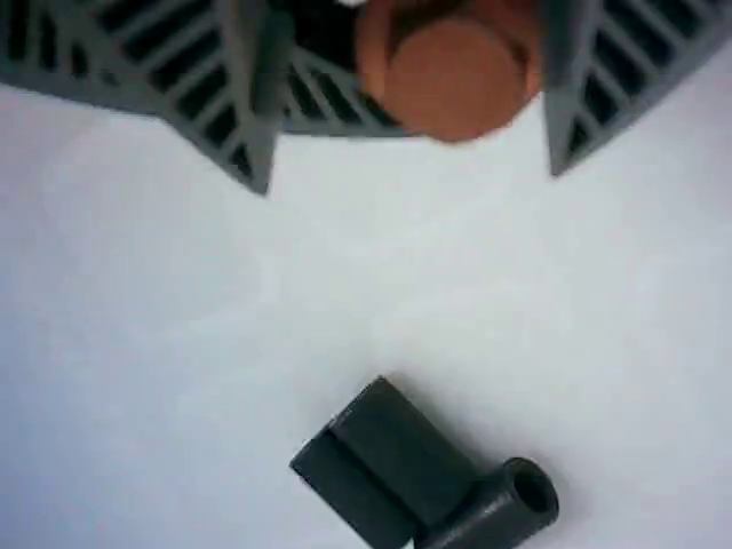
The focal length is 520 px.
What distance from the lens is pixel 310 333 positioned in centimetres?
22.0

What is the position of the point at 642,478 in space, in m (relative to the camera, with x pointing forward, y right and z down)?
(0.189, 0.101, 0.074)

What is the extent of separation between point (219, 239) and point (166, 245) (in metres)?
0.02

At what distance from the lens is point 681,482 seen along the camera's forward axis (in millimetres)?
186

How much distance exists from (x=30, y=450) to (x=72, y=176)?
4.50 inches

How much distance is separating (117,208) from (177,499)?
0.12 metres

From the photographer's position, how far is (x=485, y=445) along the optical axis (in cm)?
19.7

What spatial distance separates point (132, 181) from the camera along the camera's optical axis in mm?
228

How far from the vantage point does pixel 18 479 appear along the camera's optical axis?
17.9cm

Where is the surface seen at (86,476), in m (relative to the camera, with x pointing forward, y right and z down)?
(0.183, -0.099, 0.071)

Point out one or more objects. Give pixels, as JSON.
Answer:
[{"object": "copper bolt", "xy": [458, 69]}, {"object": "white mat", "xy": [172, 342]}]

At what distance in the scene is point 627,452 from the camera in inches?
7.45

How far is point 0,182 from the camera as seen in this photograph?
0.22m

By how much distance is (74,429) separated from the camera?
18.9cm

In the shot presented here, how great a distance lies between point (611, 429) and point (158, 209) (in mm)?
204
